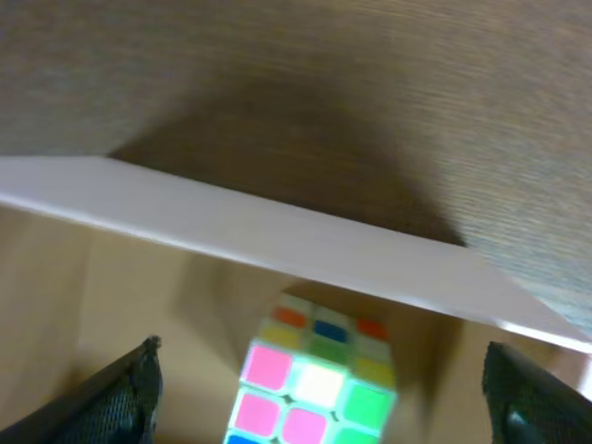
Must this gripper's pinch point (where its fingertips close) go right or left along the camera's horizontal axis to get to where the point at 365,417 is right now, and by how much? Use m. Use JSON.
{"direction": "right", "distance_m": 0.022}

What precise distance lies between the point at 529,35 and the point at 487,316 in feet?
0.463

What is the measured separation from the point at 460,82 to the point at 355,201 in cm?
7.2

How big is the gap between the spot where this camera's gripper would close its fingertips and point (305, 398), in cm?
6.1

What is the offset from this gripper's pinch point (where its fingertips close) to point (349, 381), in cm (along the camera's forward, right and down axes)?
(4.9, 1.6, 2.3)

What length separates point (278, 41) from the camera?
0.184 meters

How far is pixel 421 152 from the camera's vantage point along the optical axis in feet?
0.605

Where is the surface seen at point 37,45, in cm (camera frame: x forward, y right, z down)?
(19.7, -12.5, -8.6)

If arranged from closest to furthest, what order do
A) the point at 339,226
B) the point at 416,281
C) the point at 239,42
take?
the point at 416,281
the point at 339,226
the point at 239,42

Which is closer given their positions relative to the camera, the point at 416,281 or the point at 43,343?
the point at 416,281

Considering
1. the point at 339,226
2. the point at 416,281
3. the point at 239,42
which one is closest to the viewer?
the point at 416,281

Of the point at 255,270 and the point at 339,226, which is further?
the point at 255,270

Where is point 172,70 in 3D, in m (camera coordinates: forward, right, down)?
(0.192, -0.059, -0.072)

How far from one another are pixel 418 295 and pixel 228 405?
157 millimetres

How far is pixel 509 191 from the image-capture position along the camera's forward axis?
7.19 inches

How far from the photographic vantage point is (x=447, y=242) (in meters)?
0.190

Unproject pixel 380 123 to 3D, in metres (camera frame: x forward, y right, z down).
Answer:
(0.184, 0.039, -0.046)

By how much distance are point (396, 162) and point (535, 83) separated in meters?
0.071

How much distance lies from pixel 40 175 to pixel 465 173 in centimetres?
16.9

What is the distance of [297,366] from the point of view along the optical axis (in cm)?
14.6

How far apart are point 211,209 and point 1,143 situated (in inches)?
5.61

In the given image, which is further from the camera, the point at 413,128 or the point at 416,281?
the point at 413,128

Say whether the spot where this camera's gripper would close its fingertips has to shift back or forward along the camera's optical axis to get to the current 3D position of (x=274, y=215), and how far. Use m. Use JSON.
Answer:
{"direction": "forward", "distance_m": 0.059}

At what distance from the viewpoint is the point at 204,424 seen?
21.9 cm

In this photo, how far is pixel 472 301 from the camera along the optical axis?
106mm

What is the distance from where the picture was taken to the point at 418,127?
183mm

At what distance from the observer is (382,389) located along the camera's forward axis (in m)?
0.143
